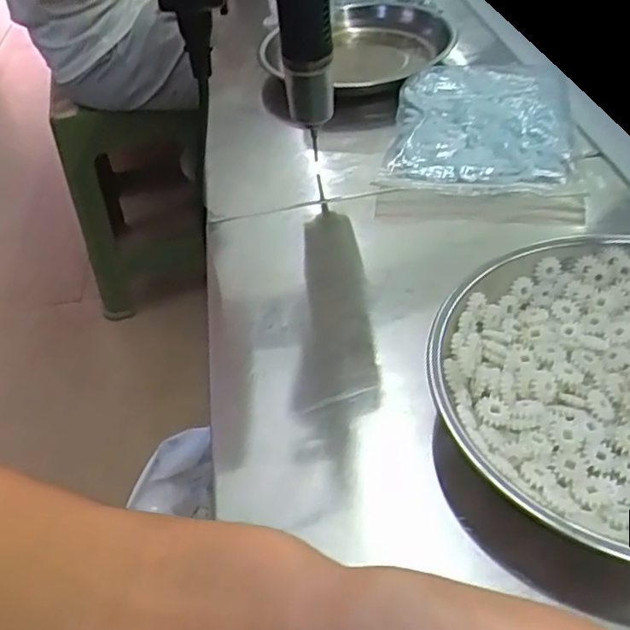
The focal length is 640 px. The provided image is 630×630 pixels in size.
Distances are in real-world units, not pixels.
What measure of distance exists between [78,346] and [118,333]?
4.86 inches

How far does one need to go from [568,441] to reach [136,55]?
0.996m

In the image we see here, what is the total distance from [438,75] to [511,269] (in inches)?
10.18

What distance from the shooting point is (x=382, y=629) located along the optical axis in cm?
13.0

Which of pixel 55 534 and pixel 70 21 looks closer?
pixel 55 534

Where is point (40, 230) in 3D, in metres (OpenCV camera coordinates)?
(-0.645, -0.200, 1.513)

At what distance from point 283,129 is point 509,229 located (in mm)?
233

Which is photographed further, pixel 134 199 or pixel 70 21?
pixel 134 199

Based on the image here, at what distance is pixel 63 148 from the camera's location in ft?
4.150

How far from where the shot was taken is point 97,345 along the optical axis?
1497 mm

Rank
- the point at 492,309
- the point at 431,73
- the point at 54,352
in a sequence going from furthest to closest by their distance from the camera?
the point at 54,352 → the point at 431,73 → the point at 492,309

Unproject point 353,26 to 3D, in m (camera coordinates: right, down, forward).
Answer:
(0.041, -0.303, 0.674)

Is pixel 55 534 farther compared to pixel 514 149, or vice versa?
pixel 514 149

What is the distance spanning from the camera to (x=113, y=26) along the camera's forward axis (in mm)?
1037

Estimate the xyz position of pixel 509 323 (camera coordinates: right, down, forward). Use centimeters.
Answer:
(10.7, 0.4, 35.3)

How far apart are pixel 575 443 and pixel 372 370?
0.323 m

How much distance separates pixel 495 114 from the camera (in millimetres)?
504

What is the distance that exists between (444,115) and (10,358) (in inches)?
54.49

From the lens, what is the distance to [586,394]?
313 mm

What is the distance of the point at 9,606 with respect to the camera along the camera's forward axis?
8.50 inches

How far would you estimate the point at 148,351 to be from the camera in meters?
1.466

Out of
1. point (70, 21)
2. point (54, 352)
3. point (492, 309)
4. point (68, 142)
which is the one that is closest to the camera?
point (492, 309)

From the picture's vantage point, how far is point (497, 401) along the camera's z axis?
0.309 m
